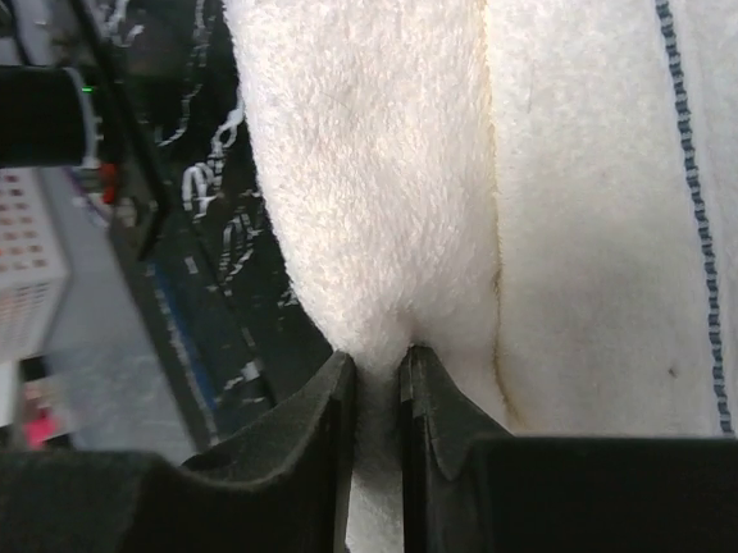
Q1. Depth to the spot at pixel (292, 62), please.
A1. 131 millimeters

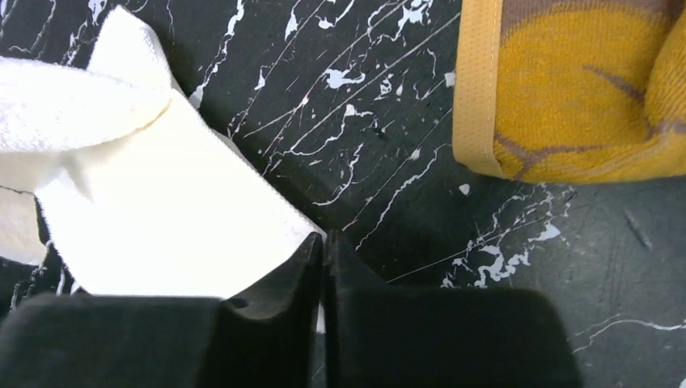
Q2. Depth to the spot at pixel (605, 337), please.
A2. 132 millimeters

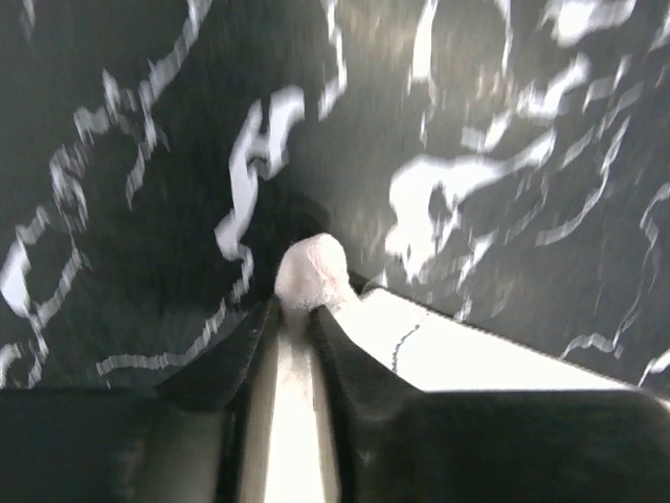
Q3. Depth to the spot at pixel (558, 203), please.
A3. 145 millimeters

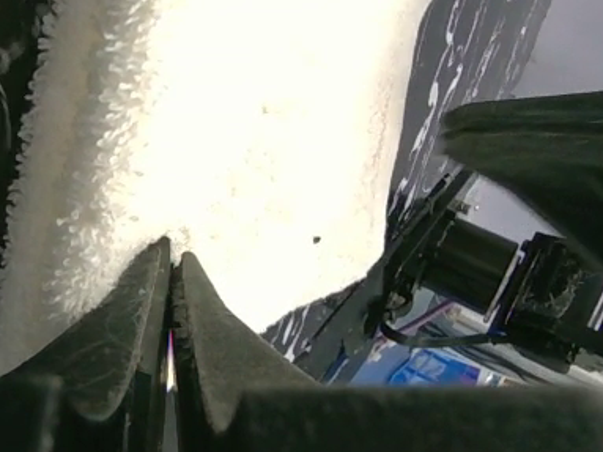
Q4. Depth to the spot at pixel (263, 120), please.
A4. 156 millimeters

